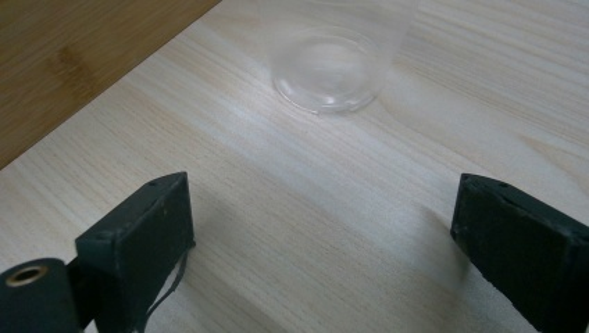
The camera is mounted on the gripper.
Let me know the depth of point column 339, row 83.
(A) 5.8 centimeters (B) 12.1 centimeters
(B)
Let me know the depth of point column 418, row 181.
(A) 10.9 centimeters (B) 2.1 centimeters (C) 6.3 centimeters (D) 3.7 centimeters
(A)
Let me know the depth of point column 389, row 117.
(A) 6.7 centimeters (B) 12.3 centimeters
(B)
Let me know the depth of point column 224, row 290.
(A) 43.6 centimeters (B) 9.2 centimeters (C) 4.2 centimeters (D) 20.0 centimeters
(B)
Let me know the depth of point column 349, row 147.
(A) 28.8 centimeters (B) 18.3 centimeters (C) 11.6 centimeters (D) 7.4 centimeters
(C)
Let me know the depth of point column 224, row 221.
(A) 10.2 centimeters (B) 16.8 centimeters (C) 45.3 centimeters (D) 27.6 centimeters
(A)
